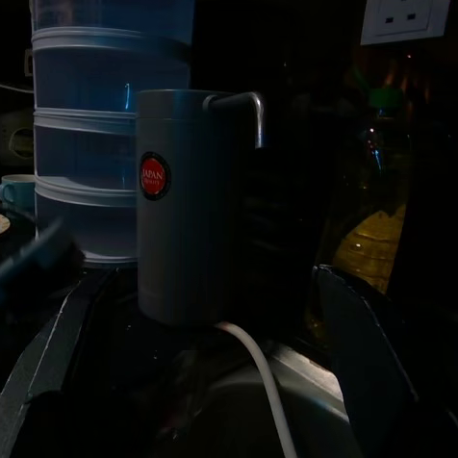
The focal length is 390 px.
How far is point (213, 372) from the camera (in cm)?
38.4
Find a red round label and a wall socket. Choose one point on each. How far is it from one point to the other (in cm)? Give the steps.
Red round label: at (153, 178), depth ≈ 38.5 cm
Wall socket: at (393, 17), depth ≈ 39.0 cm
Offset across the image ≈ 29.1 cm
Depth offset = 39.0 - 38.5 = 0.5 cm
Distance = sqrt(offset across the image^2 + depth offset^2) = sqrt(29.1^2 + 0.5^2) = 29.1 cm
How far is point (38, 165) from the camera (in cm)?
55.2
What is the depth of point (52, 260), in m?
0.229
